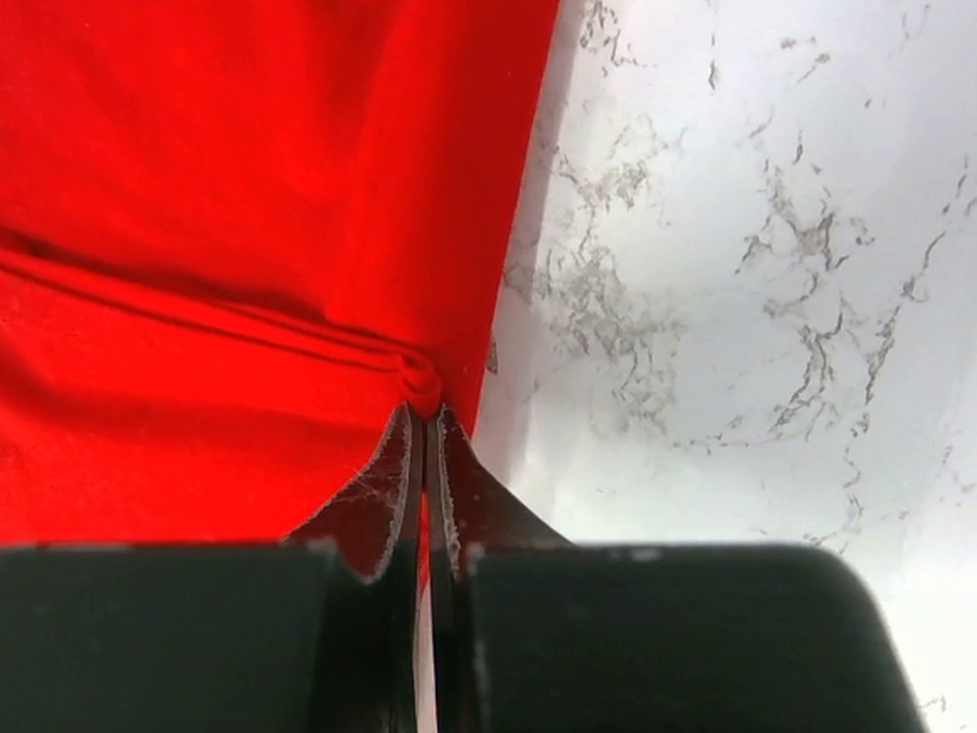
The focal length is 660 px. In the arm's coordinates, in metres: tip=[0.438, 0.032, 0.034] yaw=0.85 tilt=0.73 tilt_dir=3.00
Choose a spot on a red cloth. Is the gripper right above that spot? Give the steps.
Red cloth: pixel (212, 163)
Where the gripper would land: (456, 402)
Offset right in the picture ≈ -0.069 m
Offset up in the picture ≈ 0.058 m
Picture right, in the arm's axes = (cos(yaw), sin(yaw)) = (cos(0.85), sin(0.85)) = (0.660, 0.751)
Picture up, in the arm's axes = (-sin(yaw), cos(yaw)) = (-0.751, 0.660)
Move = offset right × picture right + offset up × picture up = -0.069 × (0.660, 0.751) + 0.058 × (-0.751, 0.660) = (-0.089, -0.014) m
Goal = tip + move = (0.438, 0.032) + (-0.089, -0.014) = (0.349, 0.018) m
Length of the move = √((-0.089)² + (-0.014)²) = 0.090 m
Lined up (within 0.02 m)? 0.090 ≥ 0.02, so no
